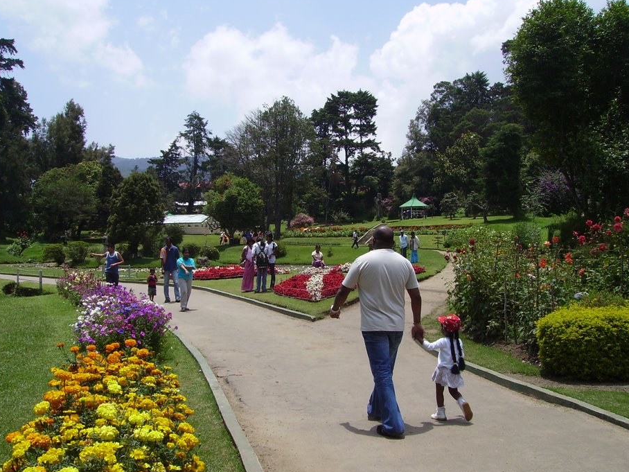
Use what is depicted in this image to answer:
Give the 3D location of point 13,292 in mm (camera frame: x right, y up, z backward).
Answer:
(-10513, -1984, -18620)

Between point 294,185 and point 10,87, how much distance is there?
36.9 metres

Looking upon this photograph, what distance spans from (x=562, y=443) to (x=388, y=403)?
1.64 m

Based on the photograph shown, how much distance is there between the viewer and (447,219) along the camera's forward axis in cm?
5258

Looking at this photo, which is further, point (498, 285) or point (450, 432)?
point (498, 285)

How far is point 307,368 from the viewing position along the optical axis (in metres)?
8.19

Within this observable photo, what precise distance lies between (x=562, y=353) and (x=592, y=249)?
11.0 ft

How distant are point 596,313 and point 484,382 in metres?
1.82

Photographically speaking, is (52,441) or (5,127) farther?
(5,127)

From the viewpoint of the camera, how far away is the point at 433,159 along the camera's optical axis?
216 feet

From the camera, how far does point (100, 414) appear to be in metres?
3.81

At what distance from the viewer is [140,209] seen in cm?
3675

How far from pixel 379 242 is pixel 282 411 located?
7.37 ft

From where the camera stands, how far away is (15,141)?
5619 cm

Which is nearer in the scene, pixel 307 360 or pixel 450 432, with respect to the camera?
pixel 450 432

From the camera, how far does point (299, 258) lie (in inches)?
1257

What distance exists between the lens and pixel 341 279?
53.5 feet

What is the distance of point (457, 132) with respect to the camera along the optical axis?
6606 cm

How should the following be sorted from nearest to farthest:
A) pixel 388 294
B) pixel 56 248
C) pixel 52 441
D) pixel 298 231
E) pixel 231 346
1. pixel 52 441
2. pixel 388 294
3. pixel 231 346
4. pixel 56 248
5. pixel 298 231

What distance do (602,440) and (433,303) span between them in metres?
8.83

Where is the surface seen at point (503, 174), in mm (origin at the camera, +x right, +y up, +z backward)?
(14864, 4830, -43040)

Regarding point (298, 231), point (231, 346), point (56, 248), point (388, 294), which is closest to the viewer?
point (388, 294)

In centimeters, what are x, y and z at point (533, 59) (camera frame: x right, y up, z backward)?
(802, 644, -2020)
